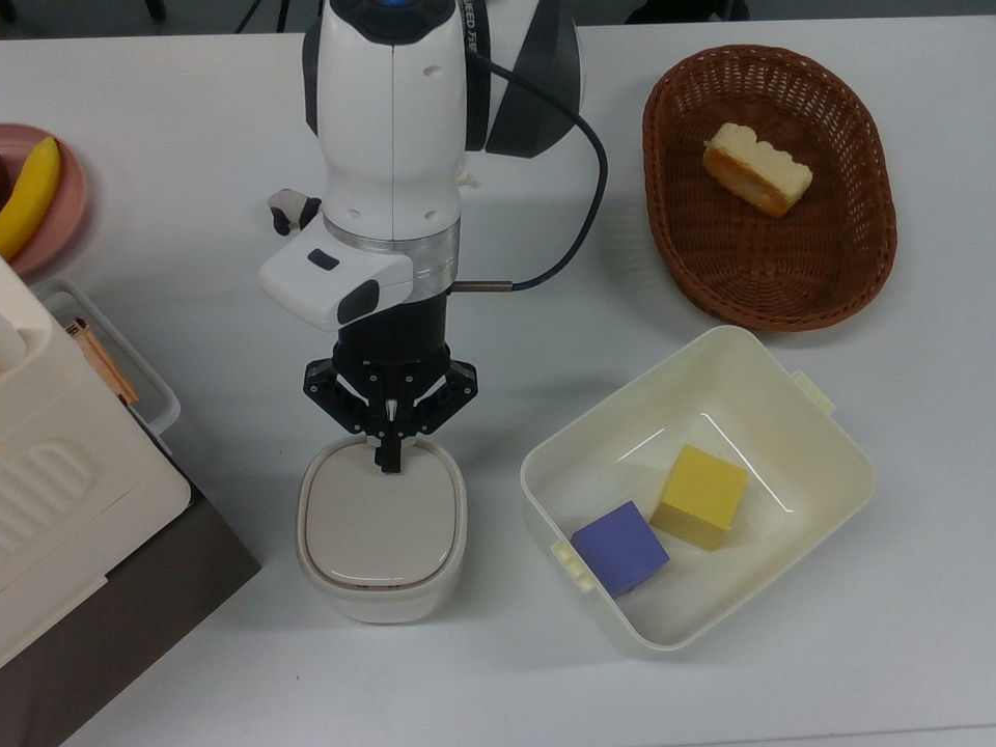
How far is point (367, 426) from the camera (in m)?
0.694
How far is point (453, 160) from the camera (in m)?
0.542
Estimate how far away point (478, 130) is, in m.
0.606
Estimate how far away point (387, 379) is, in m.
0.660
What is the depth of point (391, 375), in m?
0.658
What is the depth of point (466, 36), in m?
0.577
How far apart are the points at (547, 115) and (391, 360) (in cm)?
18.9
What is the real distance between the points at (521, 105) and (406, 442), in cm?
26.6
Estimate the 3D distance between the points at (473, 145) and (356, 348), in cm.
15.9
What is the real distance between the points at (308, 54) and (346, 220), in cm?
10.9
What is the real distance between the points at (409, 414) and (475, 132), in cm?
20.6
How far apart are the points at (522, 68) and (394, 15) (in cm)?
11.6
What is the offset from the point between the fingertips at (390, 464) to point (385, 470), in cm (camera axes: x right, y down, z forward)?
-0.3, 0.4, -1.1
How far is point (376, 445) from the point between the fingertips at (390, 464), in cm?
2.9
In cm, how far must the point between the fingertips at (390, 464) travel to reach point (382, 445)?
3.3
